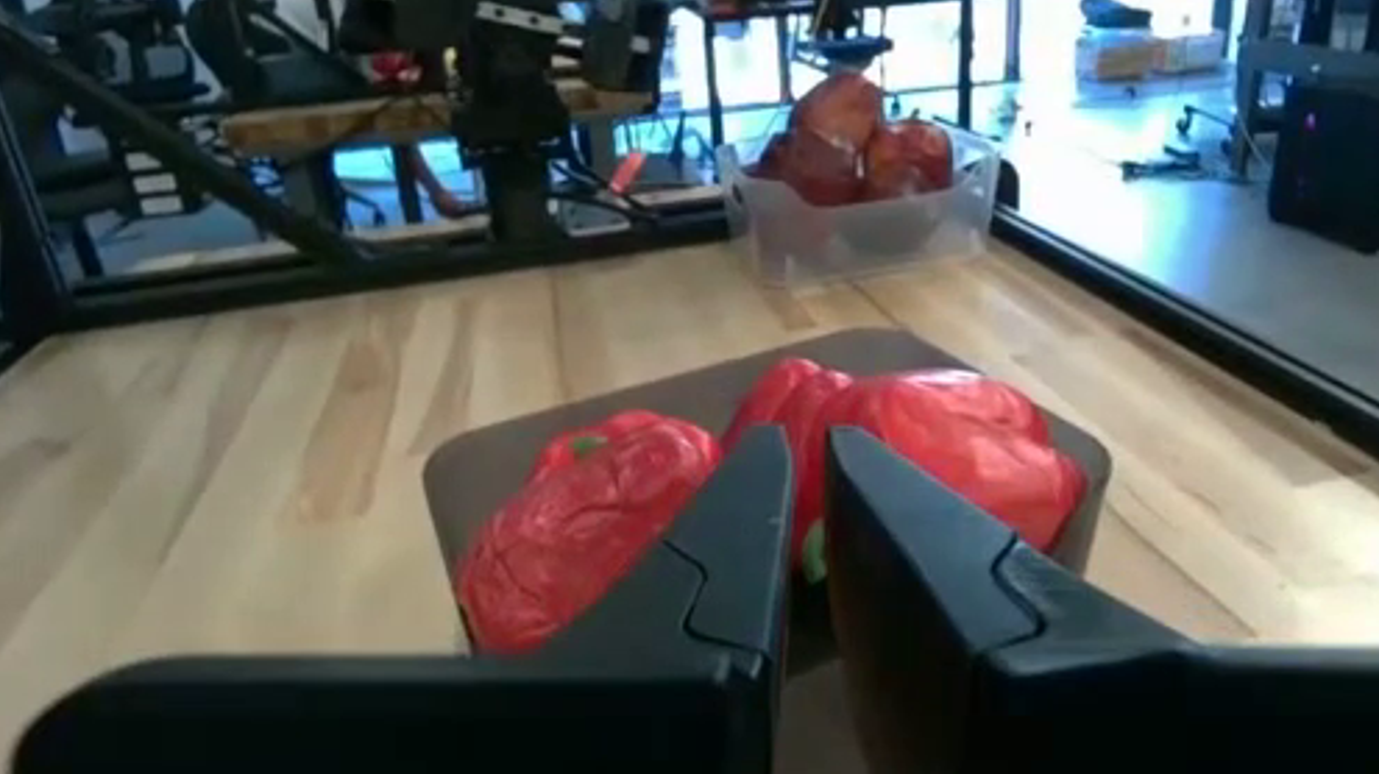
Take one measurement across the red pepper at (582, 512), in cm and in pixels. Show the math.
Real size: about 7.3 cm
Opposite edges: (469, 626), (673, 422)
Apparent size = sqrt((673 - 469)^2 + (626 - 422)^2) = 288 px
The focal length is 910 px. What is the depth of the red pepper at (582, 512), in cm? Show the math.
Distance from the camera = focal length * real size / apparent size = 910 * 7.3 / 288 = 23.1 cm
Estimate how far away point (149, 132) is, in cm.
63.3
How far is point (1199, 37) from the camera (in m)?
4.337
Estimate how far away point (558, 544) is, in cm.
21.8
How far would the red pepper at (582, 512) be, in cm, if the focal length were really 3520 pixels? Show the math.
Distance from the camera = focal length * real size / apparent size = 3520 * 7.3 / 288 = 89.2 cm
